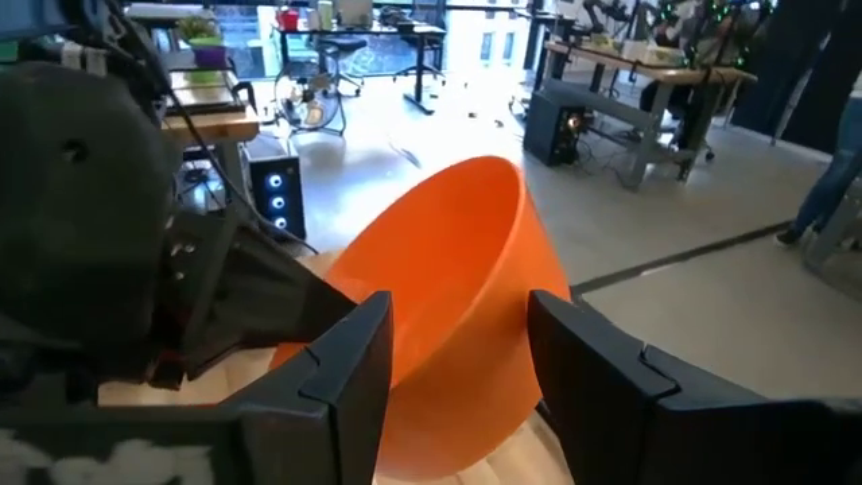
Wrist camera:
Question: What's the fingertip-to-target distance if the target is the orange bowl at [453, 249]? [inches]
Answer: 3.7

